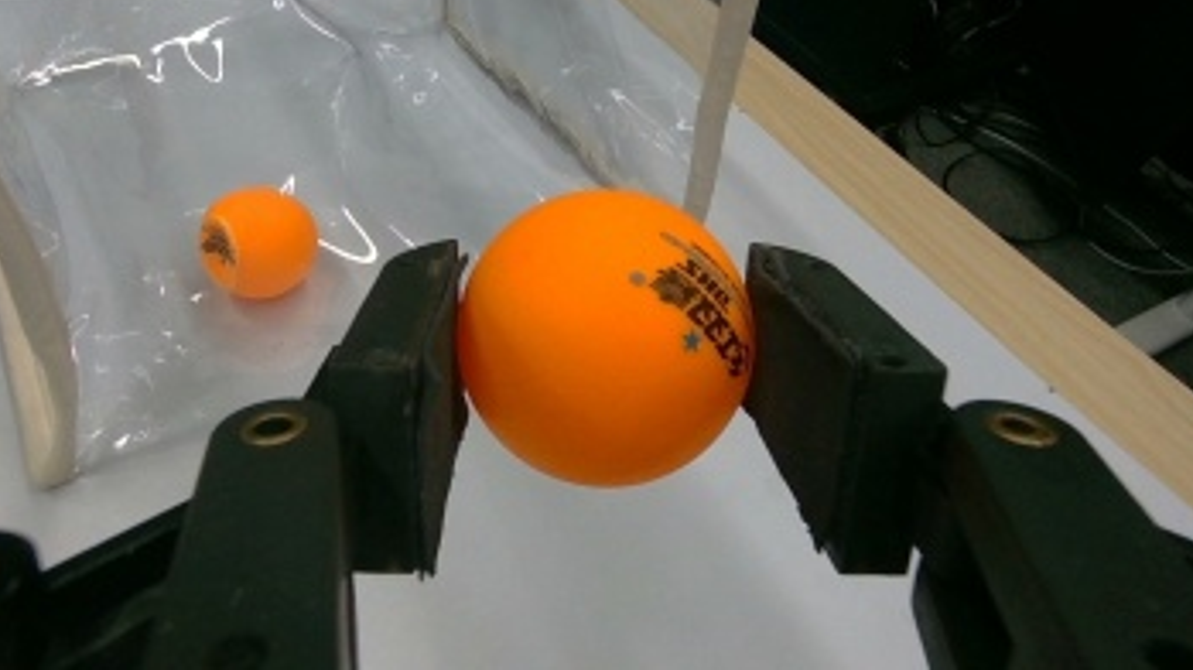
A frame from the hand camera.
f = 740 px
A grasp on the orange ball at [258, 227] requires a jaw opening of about 3.8 centimeters.
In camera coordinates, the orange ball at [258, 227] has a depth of 24.9 centimeters.
